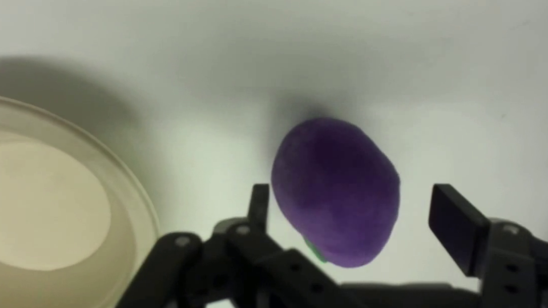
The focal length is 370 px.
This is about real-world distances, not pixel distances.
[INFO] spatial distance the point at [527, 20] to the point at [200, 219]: 22.6 centimetres.
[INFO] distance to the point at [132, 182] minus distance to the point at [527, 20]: -2.9 centimetres.
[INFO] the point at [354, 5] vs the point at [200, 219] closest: The point at [354, 5].
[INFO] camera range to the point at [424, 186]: 24.6 centimetres.
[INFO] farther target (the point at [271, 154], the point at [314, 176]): The point at [271, 154].
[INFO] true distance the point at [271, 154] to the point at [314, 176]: 6.0 centimetres.
